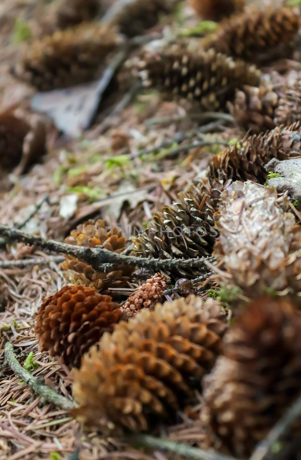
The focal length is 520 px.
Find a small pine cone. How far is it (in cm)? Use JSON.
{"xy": [148, 364], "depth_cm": 18.9}
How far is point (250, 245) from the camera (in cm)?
20.8
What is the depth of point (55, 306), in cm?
23.7
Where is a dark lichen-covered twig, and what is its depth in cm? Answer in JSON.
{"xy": [34, 383], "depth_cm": 23.3}
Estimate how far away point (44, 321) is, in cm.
23.4
